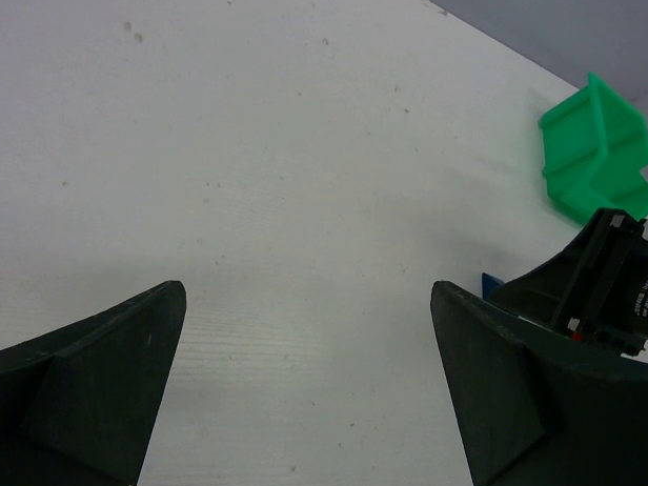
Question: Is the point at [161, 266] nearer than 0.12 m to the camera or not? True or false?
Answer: False

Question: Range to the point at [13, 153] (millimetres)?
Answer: Around 237 mm

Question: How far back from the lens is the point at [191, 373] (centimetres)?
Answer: Around 24 cm

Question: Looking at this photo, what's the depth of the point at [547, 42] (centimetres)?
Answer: Around 63 cm

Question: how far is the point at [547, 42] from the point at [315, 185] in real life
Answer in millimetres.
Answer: Around 529 mm

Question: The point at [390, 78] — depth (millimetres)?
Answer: Around 440 mm

